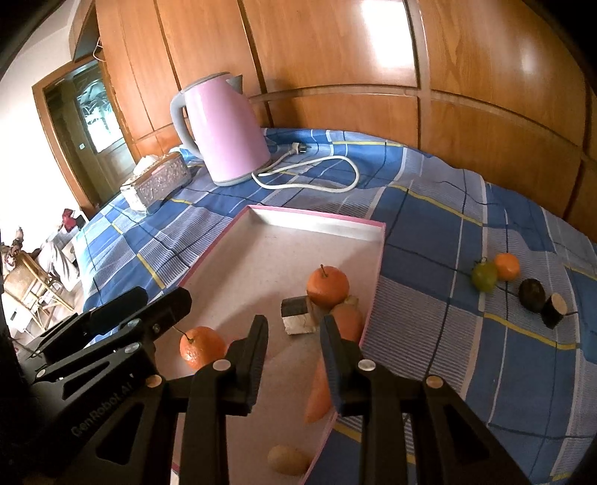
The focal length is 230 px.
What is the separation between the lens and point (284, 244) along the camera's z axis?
0.28 metres

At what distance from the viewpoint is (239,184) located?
44.5 centimetres

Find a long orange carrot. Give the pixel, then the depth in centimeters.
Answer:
(319, 388), 14.3 centimeters

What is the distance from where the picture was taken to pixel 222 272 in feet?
0.87

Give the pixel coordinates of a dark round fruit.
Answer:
(533, 295)

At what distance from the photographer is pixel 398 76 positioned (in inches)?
11.40

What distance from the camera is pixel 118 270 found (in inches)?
13.23

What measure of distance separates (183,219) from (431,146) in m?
0.51

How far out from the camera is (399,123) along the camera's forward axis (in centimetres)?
36.3

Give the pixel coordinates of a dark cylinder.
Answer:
[555, 310]

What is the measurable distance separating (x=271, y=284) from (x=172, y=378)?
0.468 feet

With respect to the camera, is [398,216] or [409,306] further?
[398,216]

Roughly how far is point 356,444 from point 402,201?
299 millimetres

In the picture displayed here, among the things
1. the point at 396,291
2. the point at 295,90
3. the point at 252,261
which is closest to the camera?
the point at 396,291

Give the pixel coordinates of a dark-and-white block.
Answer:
(297, 315)

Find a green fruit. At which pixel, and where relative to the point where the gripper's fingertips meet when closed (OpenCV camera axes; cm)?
(484,275), offset (19.8, -2.1, 4.8)

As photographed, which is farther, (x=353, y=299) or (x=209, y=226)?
(x=209, y=226)

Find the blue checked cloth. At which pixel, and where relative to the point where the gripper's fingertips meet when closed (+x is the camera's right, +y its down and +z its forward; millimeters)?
(429, 239), offset (170, -63, 122)

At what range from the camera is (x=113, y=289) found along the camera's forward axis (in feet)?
0.98

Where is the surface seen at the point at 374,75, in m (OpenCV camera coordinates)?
(0.157, -0.357, 0.314)

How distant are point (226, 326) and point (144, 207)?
430mm

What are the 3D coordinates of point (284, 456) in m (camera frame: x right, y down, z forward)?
(-0.006, 0.127, 0.109)

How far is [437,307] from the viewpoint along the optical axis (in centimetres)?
19.0
